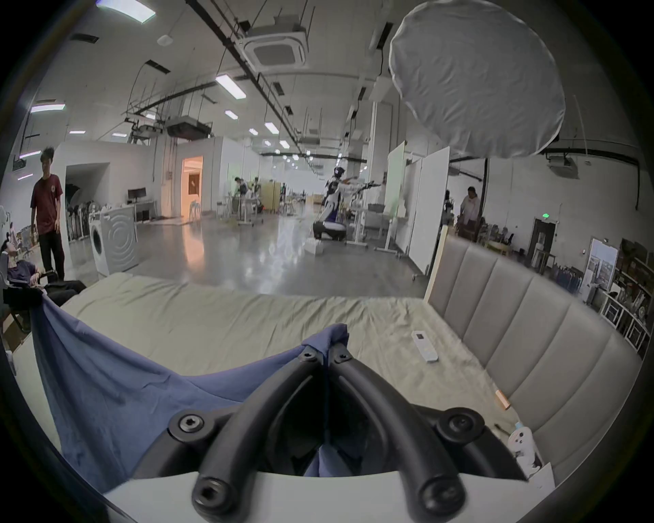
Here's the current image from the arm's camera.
The depth of pixel (x=430, y=107) is 0.65 m.
The picture puts pixel (x=196, y=168) at a depth of 5.57 m.
The depth of pixel (x=218, y=220) is 5.42 m.
Along the camera's viewing axis, pixel (x=240, y=283) is 1.96 m out.
Pixel (x=377, y=168) lies at roughly 5.13 m from the camera.
Out of pixel (x=239, y=298) and pixel (x=335, y=236), closest to the camera is pixel (x=239, y=298).
A straight line from pixel (x=430, y=107) to pixel (x=335, y=236) would be 3.38 m long.
